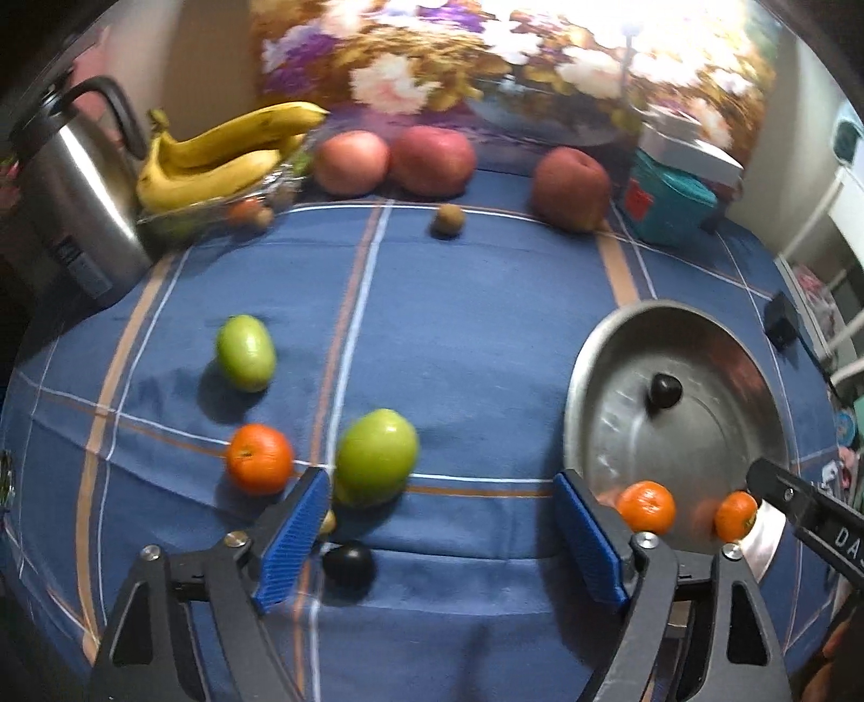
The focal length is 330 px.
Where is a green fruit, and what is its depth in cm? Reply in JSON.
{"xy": [377, 457], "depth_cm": 14.7}
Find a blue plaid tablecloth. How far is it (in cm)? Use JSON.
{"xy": [476, 324], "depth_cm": 21.4}
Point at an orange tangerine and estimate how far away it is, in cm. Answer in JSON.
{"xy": [260, 459], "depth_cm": 14.5}
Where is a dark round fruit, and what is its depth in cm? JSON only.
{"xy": [349, 563], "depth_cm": 13.8}
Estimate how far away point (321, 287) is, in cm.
22.5
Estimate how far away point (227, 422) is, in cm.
18.0
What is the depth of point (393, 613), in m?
0.14
